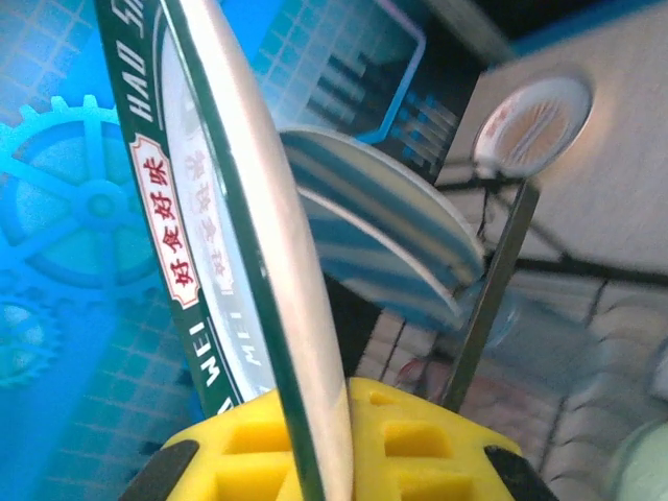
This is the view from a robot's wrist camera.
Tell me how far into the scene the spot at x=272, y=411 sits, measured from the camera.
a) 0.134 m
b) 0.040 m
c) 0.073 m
c
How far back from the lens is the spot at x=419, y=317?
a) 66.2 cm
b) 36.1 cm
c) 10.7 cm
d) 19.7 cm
b
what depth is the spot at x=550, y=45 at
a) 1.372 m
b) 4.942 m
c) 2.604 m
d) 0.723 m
d
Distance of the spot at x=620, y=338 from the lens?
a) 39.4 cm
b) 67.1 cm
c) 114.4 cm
a
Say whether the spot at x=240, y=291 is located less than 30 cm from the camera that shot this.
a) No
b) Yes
b
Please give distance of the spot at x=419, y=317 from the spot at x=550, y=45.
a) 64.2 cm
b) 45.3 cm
a
